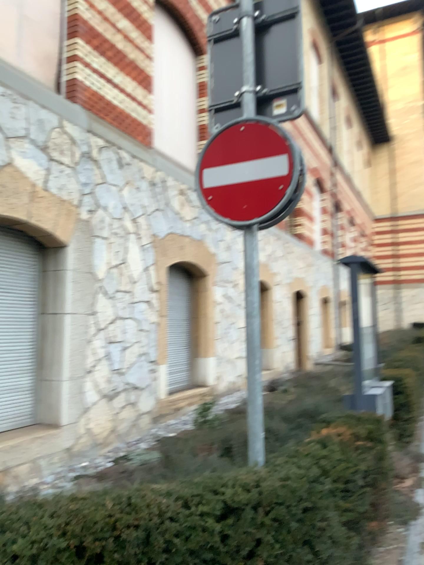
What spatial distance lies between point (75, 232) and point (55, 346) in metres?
1.18

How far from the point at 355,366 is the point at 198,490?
2526 millimetres

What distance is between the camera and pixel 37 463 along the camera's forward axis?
166 inches

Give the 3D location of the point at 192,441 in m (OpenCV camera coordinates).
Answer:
(-0.18, 1.55, 4.37)

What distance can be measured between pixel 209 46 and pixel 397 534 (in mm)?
3437

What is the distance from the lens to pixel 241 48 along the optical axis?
2.55m

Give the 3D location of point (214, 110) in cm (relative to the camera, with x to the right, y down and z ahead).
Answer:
(2, -96, 270)

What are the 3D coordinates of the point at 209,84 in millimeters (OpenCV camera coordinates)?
(-7, -1137, 2756)

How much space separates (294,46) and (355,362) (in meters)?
2.60

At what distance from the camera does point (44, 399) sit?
468 cm

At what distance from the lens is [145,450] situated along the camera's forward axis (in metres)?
4.28

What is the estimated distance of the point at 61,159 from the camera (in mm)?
4766

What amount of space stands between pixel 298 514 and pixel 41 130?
4125mm

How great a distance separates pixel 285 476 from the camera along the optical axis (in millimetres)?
2098

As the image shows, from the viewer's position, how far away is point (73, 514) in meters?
1.62

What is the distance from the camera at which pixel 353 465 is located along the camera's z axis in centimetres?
261

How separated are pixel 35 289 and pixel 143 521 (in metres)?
3.59

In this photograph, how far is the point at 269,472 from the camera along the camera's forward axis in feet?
6.96
